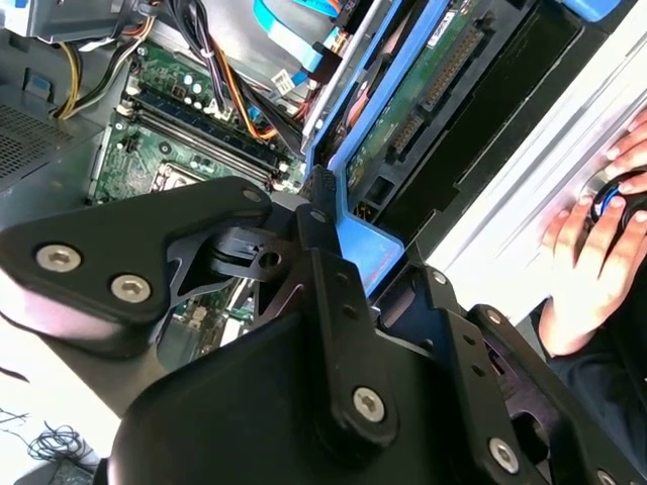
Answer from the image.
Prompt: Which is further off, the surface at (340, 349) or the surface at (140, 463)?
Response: Comparing the surface at (140, 463) and the surface at (340, 349), the more distant object is the surface at (340, 349).

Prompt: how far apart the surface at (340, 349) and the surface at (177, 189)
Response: The segment joining the surface at (340, 349) and the surface at (177, 189) has a length of 5.6 centimeters.

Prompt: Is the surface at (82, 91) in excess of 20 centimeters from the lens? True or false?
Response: True.

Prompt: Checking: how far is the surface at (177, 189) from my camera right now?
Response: Seen from the camera, the surface at (177, 189) lies at a depth of 9.7 centimeters.

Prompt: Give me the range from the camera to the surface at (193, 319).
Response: Seen from the camera, the surface at (193, 319) lies at a depth of 45.3 centimeters.

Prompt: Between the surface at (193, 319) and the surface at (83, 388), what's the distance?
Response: The actual distance between the surface at (193, 319) and the surface at (83, 388) is close to 41.3 centimeters.

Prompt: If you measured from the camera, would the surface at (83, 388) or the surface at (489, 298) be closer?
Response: Between the surface at (489, 298) and the surface at (83, 388), the nearer to the camera turns out to be the surface at (83, 388).

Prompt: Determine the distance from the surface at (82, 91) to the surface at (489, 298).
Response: distance from the surface at (82, 91) to the surface at (489, 298) is roughly 48.9 centimeters

